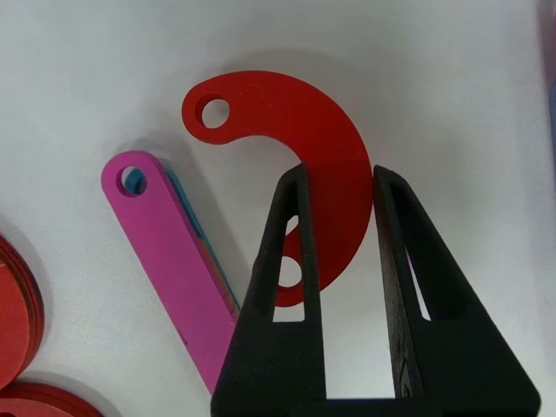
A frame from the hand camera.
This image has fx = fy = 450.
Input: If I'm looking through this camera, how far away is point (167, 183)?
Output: 14.1 cm.
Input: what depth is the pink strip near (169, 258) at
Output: 14.5 cm.
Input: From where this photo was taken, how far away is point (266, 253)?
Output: 9.7 cm.
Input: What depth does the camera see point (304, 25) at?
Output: 13.5 cm.
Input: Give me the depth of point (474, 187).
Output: 14.0 cm.
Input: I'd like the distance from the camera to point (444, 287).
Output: 8.9 cm.
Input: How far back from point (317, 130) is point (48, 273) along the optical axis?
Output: 4.1 cm.
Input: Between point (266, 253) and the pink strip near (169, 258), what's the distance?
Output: 5.8 cm.
